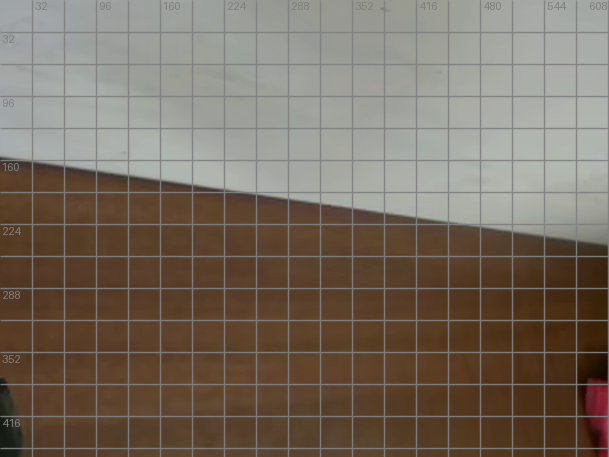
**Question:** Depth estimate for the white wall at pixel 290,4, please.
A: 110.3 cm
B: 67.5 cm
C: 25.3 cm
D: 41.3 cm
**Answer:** C

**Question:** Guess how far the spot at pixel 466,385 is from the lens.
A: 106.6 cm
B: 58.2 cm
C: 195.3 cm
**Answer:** B

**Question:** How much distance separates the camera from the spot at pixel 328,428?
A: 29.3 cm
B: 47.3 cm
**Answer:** B

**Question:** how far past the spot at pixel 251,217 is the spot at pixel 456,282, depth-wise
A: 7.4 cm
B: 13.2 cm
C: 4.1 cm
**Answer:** B

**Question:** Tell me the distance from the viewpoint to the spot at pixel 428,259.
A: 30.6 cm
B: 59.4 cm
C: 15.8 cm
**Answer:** B

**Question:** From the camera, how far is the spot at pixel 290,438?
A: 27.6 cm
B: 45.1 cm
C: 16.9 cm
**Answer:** B

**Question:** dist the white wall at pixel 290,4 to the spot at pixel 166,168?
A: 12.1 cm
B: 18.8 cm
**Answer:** B

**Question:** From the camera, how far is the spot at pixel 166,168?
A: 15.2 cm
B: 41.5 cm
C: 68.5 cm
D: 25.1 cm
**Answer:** B

